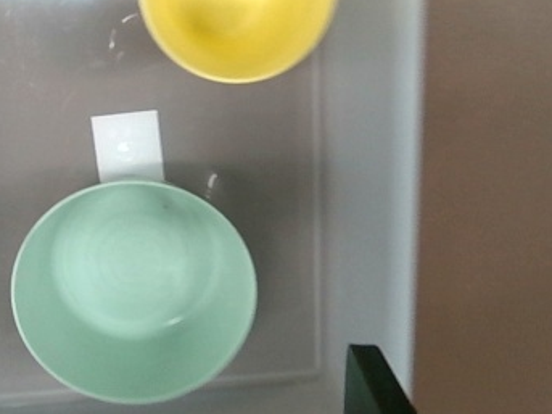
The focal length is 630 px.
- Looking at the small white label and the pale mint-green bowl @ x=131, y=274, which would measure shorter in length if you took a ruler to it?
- the small white label
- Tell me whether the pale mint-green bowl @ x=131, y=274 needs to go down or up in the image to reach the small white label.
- up
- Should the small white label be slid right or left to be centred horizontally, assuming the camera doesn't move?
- right
